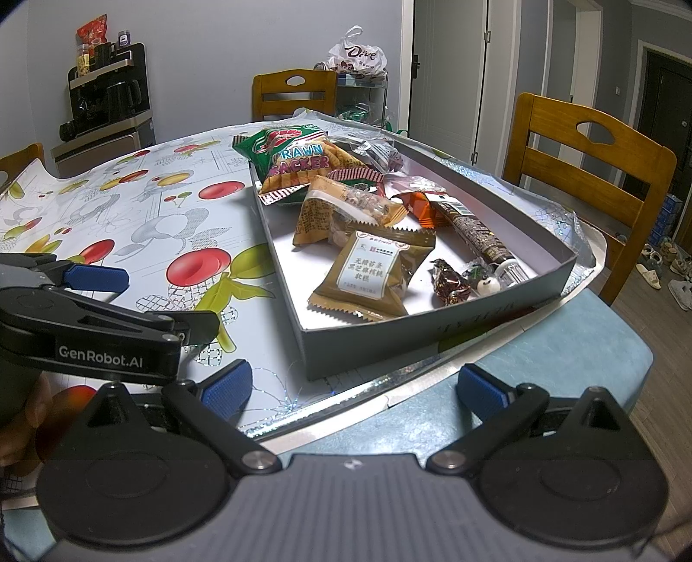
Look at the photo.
**Which lies at a shorter distance from the camera: the wrapped candy at <450, 283> or the point at <327, 480>?**
the point at <327, 480>

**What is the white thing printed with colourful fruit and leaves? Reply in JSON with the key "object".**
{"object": "tablecloth"}

**Which is closest to the camera between the tan biscuit pack at <342, 212> and the point at <189, 73>?**
the tan biscuit pack at <342, 212>

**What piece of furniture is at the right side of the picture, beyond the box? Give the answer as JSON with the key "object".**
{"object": "chair"}

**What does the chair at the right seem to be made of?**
The chair seems to be made of wood.

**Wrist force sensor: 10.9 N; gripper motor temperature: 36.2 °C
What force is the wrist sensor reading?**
The wrist force sensor reads 10.9 N.

**How far does the camera sit from the coffee machine at <108, 103>? Answer in cm.**
89.0 cm

